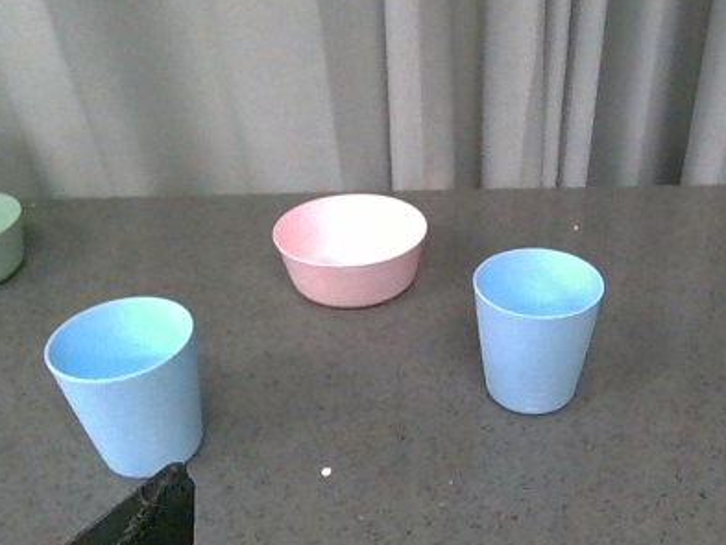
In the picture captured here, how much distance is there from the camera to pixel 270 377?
0.497m

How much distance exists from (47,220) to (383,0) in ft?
1.240

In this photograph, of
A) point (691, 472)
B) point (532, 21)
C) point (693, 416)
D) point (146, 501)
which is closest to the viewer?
point (146, 501)

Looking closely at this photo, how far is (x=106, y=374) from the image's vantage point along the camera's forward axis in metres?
0.431

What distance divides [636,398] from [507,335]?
0.361ft

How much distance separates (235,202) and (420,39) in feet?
0.792

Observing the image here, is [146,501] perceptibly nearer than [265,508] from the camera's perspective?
Yes

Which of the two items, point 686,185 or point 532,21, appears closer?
point 532,21

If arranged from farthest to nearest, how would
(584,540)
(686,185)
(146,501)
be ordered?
(686,185)
(584,540)
(146,501)

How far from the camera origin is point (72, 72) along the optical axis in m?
0.708

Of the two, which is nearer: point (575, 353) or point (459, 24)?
point (575, 353)

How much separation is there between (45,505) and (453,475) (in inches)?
8.85

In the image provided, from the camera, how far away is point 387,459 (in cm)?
42.3

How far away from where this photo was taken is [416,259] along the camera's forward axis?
574 mm

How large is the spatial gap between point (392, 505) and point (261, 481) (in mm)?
77

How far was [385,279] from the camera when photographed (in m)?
0.553

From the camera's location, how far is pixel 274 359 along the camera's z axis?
0.516m

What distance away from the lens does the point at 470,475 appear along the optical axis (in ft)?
1.331

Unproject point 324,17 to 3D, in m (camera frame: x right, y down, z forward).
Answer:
(-0.033, -0.227, 0.678)

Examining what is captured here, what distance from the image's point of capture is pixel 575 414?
0.444 m

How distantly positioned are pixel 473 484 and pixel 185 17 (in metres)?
0.508

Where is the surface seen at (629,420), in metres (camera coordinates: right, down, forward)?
(0.164, 0.091, 0.435)

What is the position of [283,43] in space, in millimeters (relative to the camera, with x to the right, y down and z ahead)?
(-71, -208, 694)
